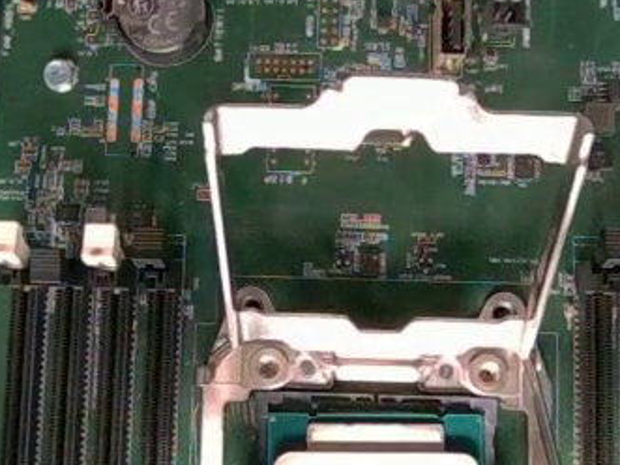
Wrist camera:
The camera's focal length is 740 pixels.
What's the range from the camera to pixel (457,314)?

16.4 cm

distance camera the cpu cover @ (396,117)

11.9 cm

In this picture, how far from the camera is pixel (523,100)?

16.7 cm

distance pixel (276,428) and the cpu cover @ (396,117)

7.3 cm

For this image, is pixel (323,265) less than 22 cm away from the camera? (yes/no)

Yes

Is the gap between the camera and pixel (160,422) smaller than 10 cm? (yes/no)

No

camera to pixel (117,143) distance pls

17.0 cm

